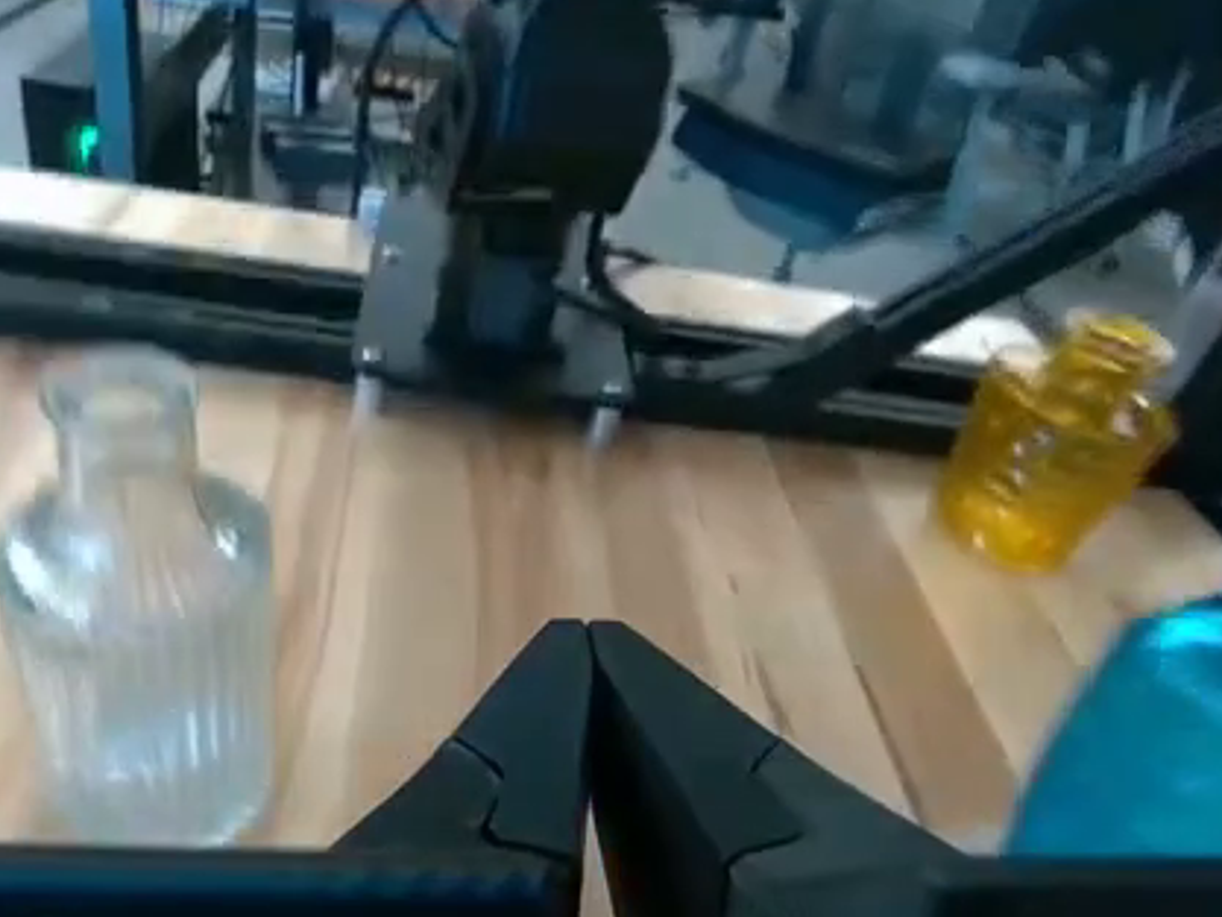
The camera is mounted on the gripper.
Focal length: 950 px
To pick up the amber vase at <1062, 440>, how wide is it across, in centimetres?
Around 7.3 centimetres across.
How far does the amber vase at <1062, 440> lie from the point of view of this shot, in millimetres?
I'd estimate 370 millimetres.
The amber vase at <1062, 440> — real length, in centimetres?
close to 11.1 centimetres
